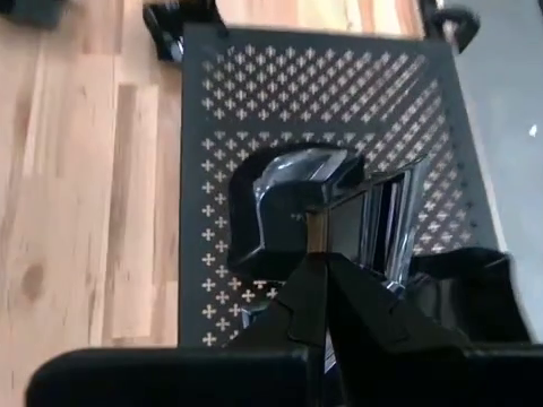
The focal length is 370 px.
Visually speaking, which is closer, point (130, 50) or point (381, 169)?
point (381, 169)

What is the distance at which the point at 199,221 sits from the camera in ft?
0.795

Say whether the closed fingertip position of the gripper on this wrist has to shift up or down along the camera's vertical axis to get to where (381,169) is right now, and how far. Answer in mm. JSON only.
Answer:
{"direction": "up", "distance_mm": 44}

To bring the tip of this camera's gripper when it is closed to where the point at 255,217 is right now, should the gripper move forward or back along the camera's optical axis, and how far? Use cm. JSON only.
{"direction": "forward", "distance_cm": 11.8}

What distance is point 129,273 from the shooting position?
37.4 centimetres

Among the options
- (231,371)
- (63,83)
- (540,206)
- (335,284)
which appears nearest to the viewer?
(231,371)

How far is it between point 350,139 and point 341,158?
0.134ft

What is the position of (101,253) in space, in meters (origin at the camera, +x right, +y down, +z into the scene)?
(-0.170, 0.050, 0.377)

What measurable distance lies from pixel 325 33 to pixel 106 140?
0.859 feet

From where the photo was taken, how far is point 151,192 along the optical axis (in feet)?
1.316

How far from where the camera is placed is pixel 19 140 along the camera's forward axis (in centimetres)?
40.3

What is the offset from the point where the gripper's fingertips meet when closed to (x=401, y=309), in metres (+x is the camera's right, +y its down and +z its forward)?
(0.007, 0.001, -0.040)

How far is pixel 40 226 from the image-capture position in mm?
379

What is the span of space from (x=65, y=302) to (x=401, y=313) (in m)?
0.374

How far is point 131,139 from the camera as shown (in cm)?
41.7

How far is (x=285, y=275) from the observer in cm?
21.7

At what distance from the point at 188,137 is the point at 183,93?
36 mm

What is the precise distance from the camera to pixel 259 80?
0.280 meters

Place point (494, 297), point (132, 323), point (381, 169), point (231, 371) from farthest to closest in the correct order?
1. point (132, 323)
2. point (381, 169)
3. point (494, 297)
4. point (231, 371)

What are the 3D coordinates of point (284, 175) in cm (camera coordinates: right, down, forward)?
(0.9, -1.8, 23.6)

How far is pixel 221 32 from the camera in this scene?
0.289 meters

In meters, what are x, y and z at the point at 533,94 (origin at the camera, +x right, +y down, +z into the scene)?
(1.207, -0.503, 1.605)

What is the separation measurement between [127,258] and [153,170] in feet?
0.322

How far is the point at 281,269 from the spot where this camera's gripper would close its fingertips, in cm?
11.2

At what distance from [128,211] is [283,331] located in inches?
14.33

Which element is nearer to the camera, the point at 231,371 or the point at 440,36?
the point at 231,371

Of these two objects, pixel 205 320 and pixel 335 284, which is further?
pixel 205 320
